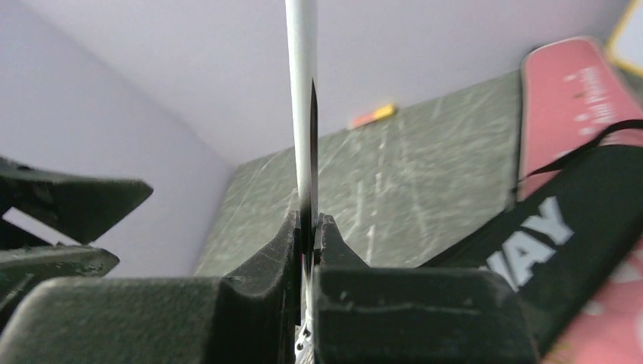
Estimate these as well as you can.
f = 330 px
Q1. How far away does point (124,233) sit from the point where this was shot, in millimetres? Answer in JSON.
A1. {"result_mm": 727}

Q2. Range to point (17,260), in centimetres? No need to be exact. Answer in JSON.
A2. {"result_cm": 16}

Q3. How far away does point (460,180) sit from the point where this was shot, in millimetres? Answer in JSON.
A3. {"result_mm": 517}

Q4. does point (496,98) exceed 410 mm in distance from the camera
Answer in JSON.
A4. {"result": true}

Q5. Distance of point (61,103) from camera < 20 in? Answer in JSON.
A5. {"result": false}

